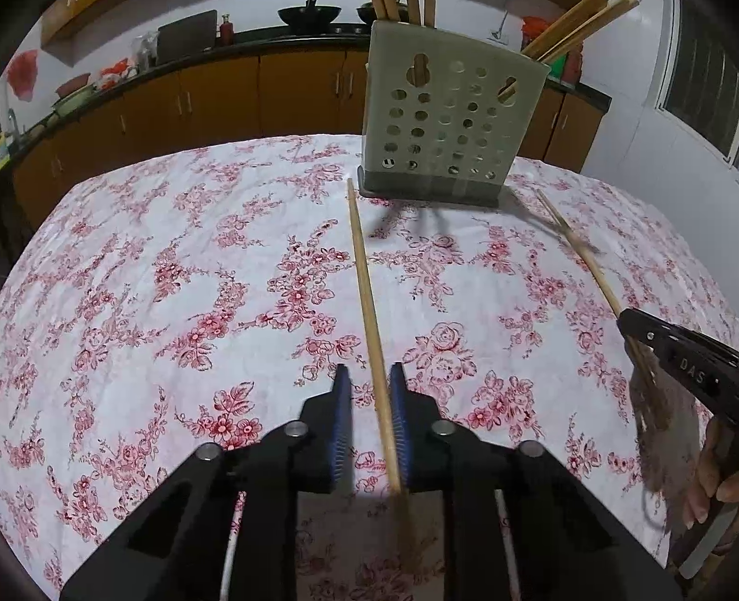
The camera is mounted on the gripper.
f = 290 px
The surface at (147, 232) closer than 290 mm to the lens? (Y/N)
Y
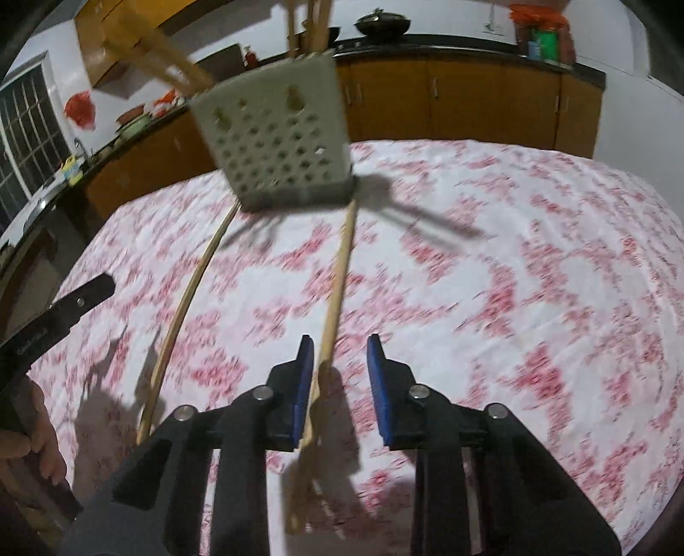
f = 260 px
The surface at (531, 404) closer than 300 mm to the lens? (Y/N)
Y
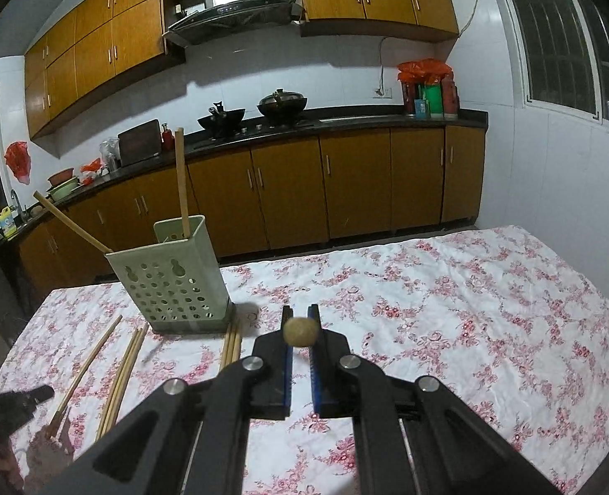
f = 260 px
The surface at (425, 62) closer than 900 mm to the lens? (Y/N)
N
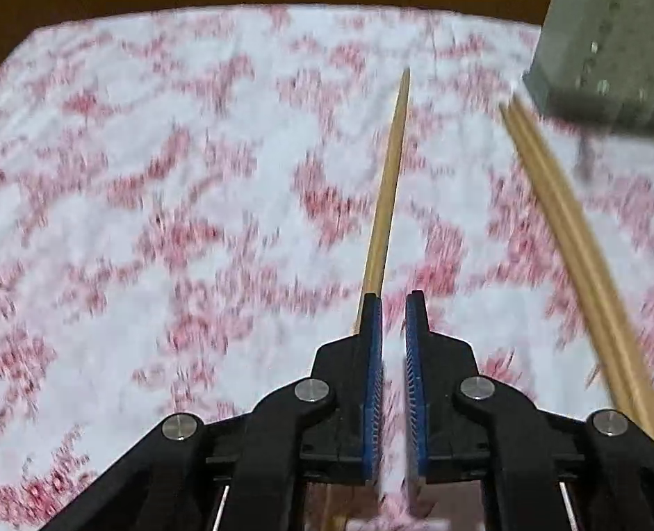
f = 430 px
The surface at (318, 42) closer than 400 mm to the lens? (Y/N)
Y
